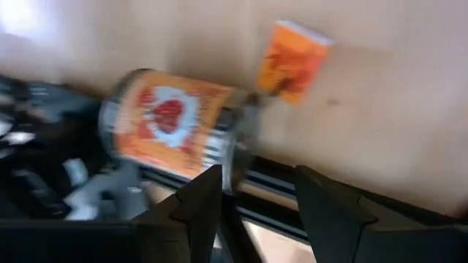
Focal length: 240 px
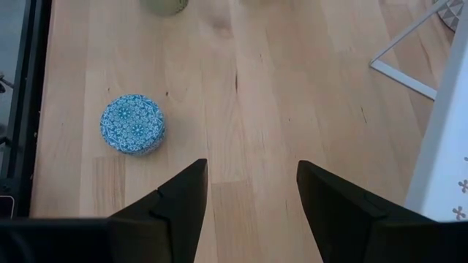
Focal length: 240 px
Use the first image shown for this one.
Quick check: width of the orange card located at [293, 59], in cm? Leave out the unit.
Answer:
4
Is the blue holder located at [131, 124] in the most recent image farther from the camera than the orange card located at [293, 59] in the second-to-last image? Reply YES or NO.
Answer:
YES.
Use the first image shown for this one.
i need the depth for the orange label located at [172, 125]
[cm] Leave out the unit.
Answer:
15
